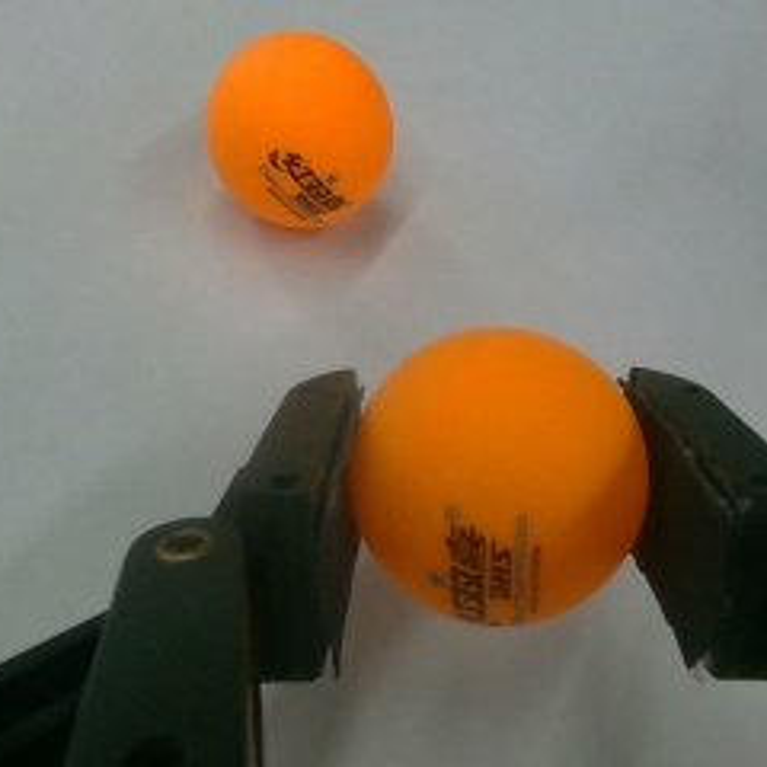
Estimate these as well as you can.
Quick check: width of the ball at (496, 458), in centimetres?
around 3.2cm

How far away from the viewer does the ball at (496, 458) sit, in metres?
around 0.068m

